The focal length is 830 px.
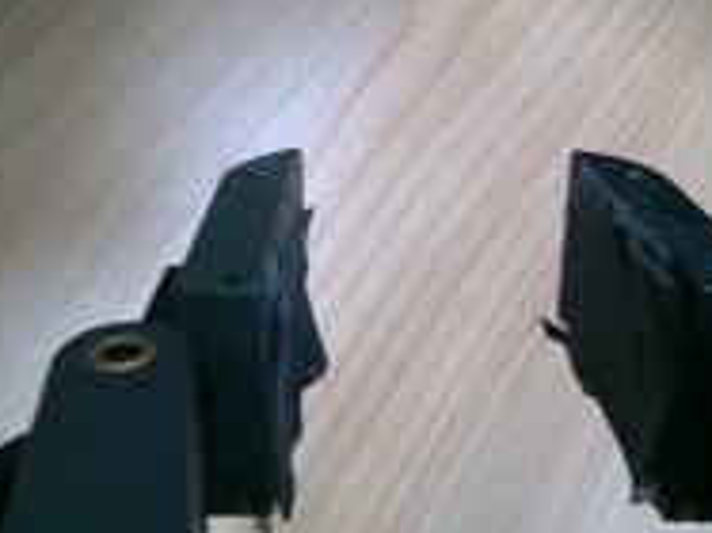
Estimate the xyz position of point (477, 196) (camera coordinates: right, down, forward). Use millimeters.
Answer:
(33, -19, 223)

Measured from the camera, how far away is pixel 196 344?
7.6cm

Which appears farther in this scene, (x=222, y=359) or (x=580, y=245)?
(x=580, y=245)

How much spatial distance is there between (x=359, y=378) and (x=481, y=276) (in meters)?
0.04

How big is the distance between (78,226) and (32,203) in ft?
0.04

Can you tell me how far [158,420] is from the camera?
0.07 meters

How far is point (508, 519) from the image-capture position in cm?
19.0

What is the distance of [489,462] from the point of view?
0.638 feet

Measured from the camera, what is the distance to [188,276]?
0.255 ft

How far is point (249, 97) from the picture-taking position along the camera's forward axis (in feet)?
0.71

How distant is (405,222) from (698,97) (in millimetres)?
117

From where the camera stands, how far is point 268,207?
9.0 centimetres

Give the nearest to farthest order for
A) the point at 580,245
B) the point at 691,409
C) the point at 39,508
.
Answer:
the point at 39,508 < the point at 691,409 < the point at 580,245

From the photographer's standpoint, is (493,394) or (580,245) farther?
(493,394)

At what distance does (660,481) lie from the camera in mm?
85

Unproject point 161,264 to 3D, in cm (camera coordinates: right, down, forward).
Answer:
(-4.5, -0.1, 19.1)

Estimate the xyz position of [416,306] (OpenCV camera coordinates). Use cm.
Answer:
(1.5, 1.0, 20.5)

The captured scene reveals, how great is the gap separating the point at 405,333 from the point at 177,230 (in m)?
0.06

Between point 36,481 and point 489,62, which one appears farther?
point 489,62

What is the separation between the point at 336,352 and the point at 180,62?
0.09 meters

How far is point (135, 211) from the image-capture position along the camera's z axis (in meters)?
0.20

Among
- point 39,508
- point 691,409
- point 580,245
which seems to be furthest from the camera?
point 580,245

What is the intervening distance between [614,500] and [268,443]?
0.473ft
